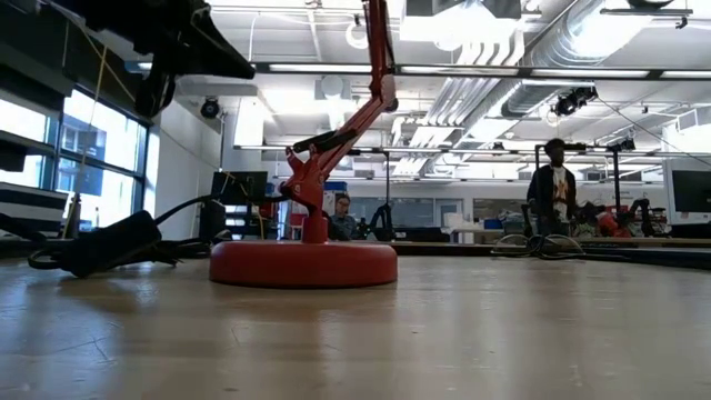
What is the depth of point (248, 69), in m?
0.372
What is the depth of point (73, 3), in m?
0.321
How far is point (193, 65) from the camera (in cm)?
35.4
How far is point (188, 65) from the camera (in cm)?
35.2
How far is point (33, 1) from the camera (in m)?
0.338
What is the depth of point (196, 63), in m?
0.353
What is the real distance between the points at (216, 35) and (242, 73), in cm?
4.5
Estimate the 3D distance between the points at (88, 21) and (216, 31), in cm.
10.8
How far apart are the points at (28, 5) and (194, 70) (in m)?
0.154
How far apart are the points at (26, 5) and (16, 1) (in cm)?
1.3
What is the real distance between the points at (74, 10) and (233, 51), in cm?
13.8
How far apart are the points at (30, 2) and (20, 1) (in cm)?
1.3
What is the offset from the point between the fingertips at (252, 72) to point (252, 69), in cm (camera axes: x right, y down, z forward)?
0.1, -0.2, -0.5
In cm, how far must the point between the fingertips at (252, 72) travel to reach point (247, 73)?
0.8
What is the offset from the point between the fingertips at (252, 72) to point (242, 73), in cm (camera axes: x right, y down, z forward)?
-0.8, 0.4, -0.8
